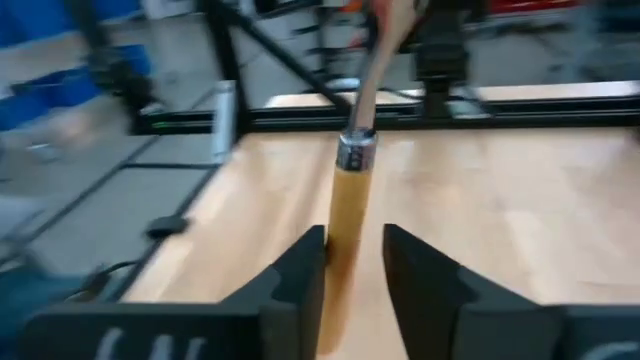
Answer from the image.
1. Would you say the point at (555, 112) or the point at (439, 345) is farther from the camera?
I think the point at (555, 112).
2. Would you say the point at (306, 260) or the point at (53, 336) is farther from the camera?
I think the point at (306, 260).
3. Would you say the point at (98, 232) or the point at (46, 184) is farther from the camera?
I think the point at (46, 184).
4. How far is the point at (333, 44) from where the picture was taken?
Depth: 265.7 cm.
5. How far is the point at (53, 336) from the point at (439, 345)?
They're about 6.3 cm apart.
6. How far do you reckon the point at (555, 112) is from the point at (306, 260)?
About 58.6 cm, straight-line.
